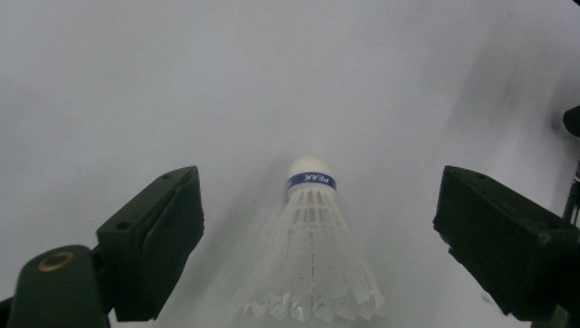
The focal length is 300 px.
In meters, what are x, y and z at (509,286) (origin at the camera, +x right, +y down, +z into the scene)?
(0.051, 0.028, 0.068)

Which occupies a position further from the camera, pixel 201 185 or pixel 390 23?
pixel 390 23

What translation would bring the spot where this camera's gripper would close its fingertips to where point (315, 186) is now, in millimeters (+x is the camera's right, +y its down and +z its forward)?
(2, 3, 31)

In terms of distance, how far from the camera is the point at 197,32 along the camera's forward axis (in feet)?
0.596

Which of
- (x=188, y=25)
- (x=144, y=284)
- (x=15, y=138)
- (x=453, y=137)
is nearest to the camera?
(x=144, y=284)

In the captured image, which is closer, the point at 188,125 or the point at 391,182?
the point at 188,125

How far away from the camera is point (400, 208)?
0.601 feet

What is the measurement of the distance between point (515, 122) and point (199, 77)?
0.769ft

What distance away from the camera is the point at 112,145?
15.1cm

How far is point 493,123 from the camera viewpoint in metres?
0.222

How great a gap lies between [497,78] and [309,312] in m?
0.229

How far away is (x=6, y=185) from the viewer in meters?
0.135

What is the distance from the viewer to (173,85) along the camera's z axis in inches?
6.62

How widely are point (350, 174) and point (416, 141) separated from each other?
5.6 cm

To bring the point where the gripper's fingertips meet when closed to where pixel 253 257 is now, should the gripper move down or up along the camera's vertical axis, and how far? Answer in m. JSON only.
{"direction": "down", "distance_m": 0.041}

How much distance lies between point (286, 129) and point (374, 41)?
100 mm

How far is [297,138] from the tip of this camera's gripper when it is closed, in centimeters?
6.9

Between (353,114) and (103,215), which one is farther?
(353,114)

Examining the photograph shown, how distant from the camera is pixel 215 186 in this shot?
6.25 inches

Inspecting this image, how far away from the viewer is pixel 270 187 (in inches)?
6.55

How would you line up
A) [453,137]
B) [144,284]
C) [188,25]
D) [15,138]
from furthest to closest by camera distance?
1. [453,137]
2. [188,25]
3. [15,138]
4. [144,284]

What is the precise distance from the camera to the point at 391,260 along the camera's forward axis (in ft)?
0.566

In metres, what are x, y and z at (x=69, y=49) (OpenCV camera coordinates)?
(-0.120, -0.062, 0.159)

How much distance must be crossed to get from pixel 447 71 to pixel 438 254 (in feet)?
0.449

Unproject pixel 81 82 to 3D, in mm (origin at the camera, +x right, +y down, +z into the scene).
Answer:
(-111, -43, 156)

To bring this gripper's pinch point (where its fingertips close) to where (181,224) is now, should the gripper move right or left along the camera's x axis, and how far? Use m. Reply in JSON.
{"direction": "left", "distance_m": 0.040}

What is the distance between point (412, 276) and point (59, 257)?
0.556 ft
